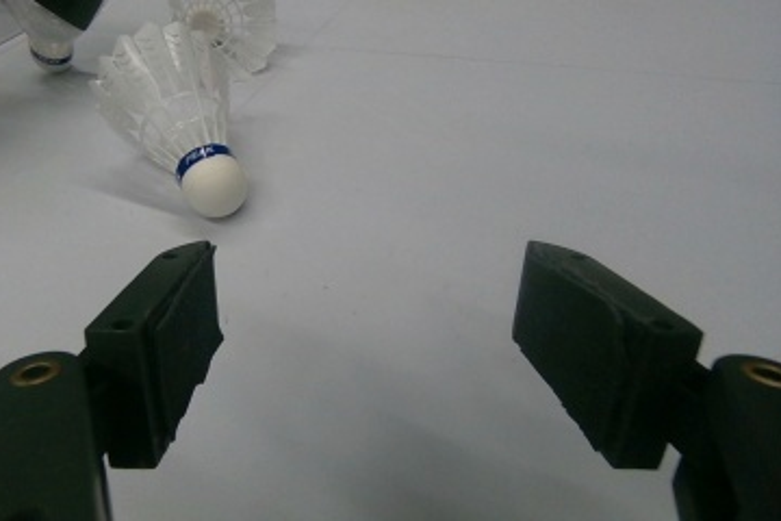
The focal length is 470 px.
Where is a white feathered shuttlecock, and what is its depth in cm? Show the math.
Location: (159, 87)
Opposite edges: (118, 43), (237, 163)
Apparent size = sqrt((237 - 118)**2 + (163 - 43)**2) = 169 px
Physical size ~ 7.0 cm
Depth = focal length * physical size / apparent size = 470 * 7.0 / 169 = 19.5 cm
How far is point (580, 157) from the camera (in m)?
0.195
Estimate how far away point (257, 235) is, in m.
0.185
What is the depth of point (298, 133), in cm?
23.1
